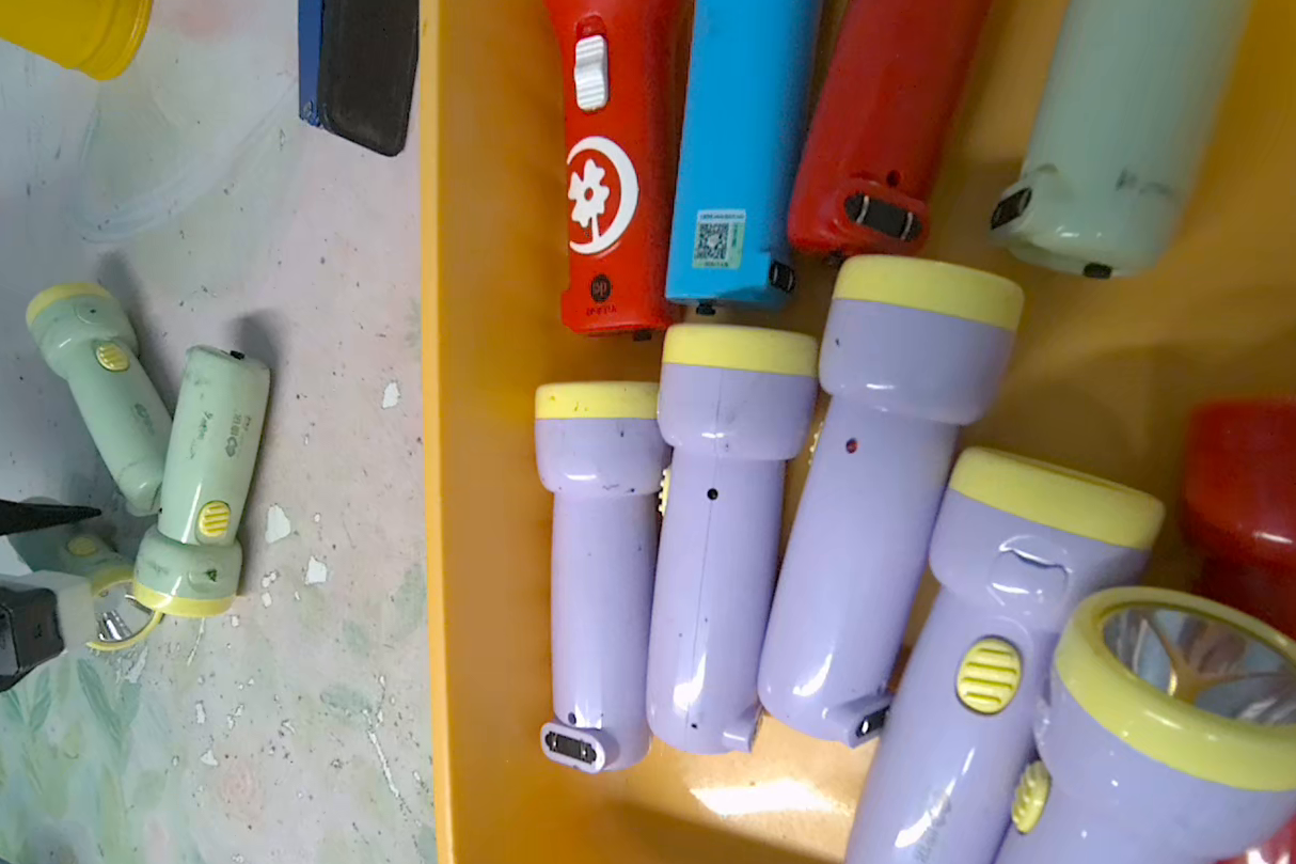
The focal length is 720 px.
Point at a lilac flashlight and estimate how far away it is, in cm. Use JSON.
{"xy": [916, 348], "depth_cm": 17.3}
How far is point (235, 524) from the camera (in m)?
0.368
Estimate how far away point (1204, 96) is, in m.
0.160
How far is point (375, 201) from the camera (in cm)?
32.6
